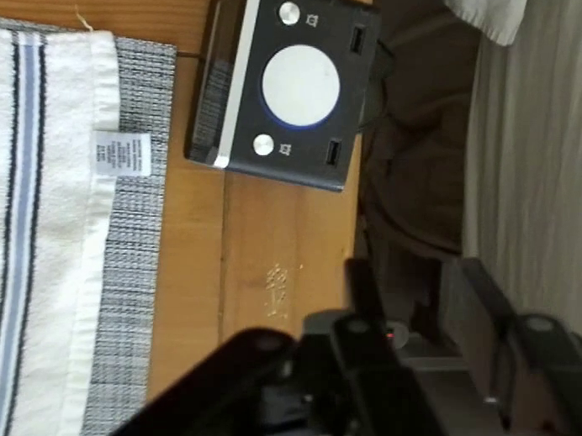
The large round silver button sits 306 mm from the camera.
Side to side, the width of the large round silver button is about 39 mm.
